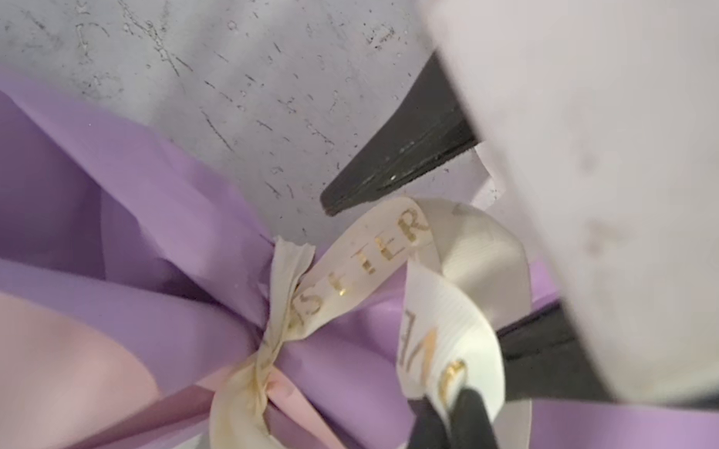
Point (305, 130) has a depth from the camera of 24.0 cm.
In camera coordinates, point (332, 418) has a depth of 16.7 cm.
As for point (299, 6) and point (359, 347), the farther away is point (299, 6).
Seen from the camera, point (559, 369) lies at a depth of 10.9 cm.
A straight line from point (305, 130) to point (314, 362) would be 10.5 cm long.
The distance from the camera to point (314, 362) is 17.0 cm.
